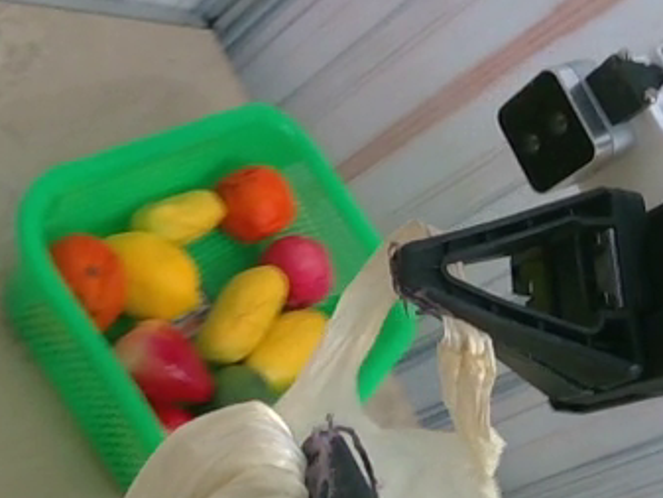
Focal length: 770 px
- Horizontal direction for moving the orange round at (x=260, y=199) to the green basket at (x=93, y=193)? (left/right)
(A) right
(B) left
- B
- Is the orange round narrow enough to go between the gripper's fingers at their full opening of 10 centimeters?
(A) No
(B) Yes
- B
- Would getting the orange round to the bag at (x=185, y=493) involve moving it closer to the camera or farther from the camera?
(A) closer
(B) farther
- A
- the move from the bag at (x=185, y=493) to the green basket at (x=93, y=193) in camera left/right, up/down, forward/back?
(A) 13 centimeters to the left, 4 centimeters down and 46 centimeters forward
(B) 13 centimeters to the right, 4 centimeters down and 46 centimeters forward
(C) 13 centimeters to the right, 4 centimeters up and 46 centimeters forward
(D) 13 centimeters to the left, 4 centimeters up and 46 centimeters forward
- D
